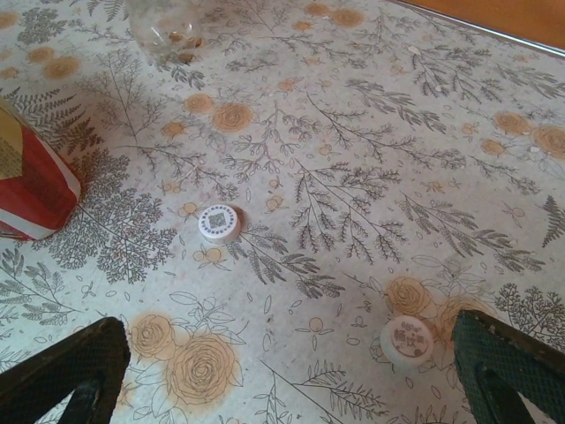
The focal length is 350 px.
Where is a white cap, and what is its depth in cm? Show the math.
Location: (218, 221)
Endpoints: (199, 224), (240, 224)
Size in pixels = 240 - 199 = 41 px
Real size ≈ 3.0 cm
Distance = focal length × real size / size in pixels = 350 × 3.0 / 41 = 25.6 cm
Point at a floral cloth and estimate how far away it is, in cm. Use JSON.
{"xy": [381, 140], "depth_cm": 30.4}
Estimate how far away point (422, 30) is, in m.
0.388
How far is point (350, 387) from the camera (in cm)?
20.5
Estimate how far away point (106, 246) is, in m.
0.259
